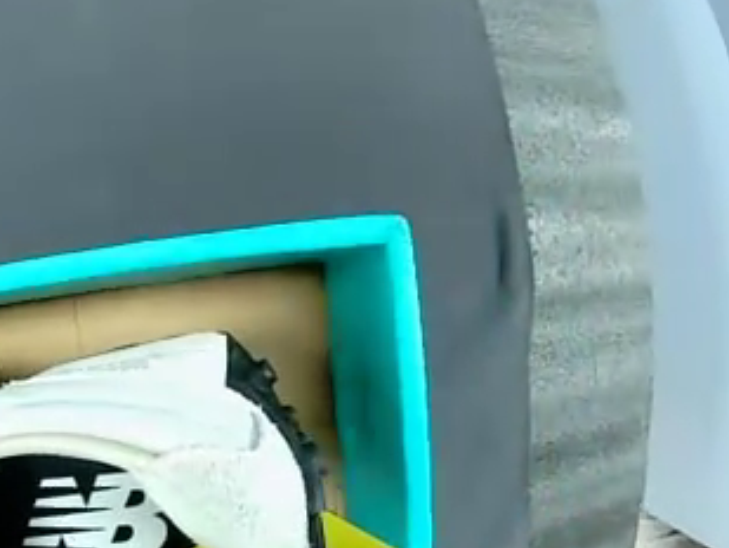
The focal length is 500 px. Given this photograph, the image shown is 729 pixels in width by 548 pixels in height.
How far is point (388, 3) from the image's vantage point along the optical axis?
0.999 feet

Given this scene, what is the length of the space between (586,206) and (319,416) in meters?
0.234

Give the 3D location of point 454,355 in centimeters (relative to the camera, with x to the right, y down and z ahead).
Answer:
(5.7, 5.0, 30.6)

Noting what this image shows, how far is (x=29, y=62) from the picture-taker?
0.822ft

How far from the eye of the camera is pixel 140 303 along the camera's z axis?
0.850 ft

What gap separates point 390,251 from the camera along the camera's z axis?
15.3 cm

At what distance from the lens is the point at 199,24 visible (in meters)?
0.277

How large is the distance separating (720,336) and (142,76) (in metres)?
0.733

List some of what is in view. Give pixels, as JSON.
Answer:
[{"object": "shoe", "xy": [17, 506]}]

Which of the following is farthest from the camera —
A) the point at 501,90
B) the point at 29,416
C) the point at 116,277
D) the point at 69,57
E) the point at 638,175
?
the point at 638,175

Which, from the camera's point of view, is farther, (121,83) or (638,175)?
(638,175)

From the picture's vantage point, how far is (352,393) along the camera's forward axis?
231 millimetres

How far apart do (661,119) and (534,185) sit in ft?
1.620

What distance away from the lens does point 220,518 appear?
0.288ft

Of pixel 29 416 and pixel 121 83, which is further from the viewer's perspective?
pixel 121 83

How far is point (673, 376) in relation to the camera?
66.5 cm

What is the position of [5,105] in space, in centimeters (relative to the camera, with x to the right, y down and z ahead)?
(-22.3, -11.7, 24.7)

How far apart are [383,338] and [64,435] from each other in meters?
0.109
